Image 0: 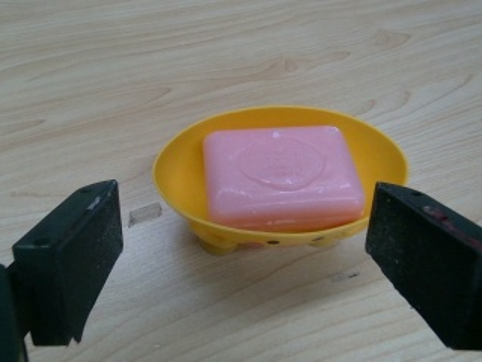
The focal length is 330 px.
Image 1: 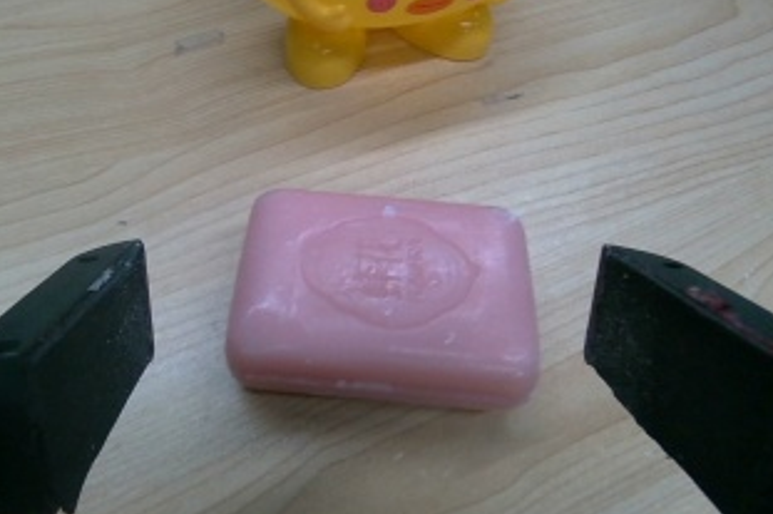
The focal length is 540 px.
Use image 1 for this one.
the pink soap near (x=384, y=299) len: 7.4 centimeters
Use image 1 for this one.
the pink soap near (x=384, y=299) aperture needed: 5.3 centimeters
